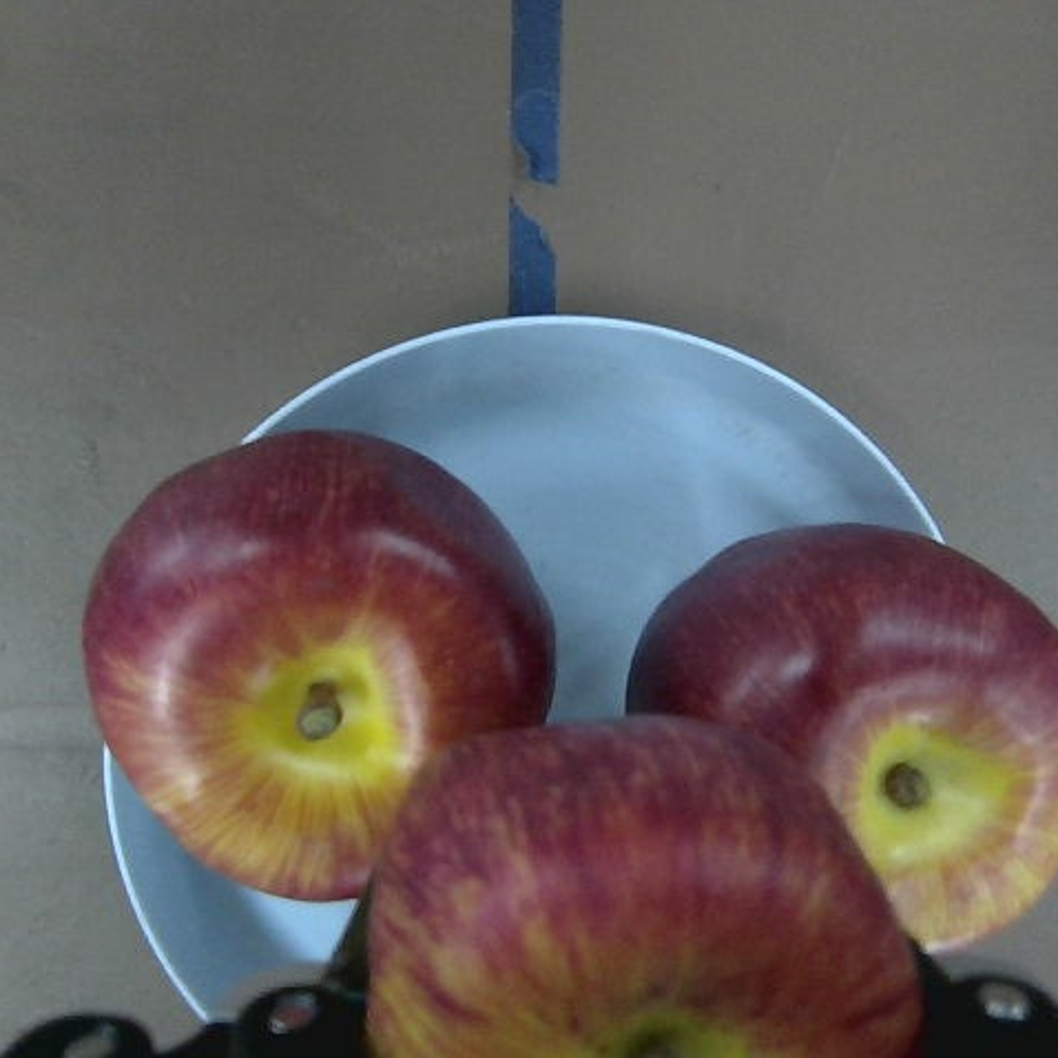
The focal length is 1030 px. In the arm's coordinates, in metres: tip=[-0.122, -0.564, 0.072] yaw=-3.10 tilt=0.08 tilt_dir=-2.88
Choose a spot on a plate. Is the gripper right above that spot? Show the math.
Plate: at (629, 448)
Going straight down, the gripper lands at: (559, 758)
Error right in the image ≈ 0.015 m
Error up in the image ≈ 0.070 m
Image right, in the arm's axes = (cos(yaw), sin(yaw)) = (cos(-3.10), sin(-3.10)) = (-0.999, -0.042)
Image up, in the arm's axes = (-sin(yaw), cos(yaw)) = (0.042, -0.999)
Move = error right · image right + error up · image up = 0.015 · (-0.999, -0.042) + 0.070 · (0.042, -0.999) = (-0.012, -0.071) m
Target = tip + move = (-0.122, -0.564) + (-0.012, -0.071) = (-0.134, -0.635) m
Length of the move = √((-0.012)² + (-0.071)²) = 0.072 m
Lined up (within 0.02 m)? 0.072 ≥ 0.02, so no
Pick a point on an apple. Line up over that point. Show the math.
Apple: at (315, 609)
Going straight down, the gripper lands at: (559, 758)
Error right in the image ≈ -0.043 m
Error up in the image ≈ 0.048 m
Image right, in the arm's axes = (cos(yaw), sin(yaw)) = (cos(-3.10), sin(-3.10)) = (-0.999, -0.042)
Image up, in the arm's axes = (-sin(yaw), cos(yaw)) = (0.042, -0.999)
Move = error right · image right + error up · image up = -0.043 · (-0.999, -0.042) + 0.048 · (0.042, -0.999) = (0.045, -0.046) m
Target = tip + move = (-0.122, -0.564) + (0.045, -0.046) = (-0.077, -0.610) m
Length of the move = √(0.045² + (-0.046)²) = 0.064 m
Lined up already (within 0.02 m)? 0.064 ≥ 0.02, so no
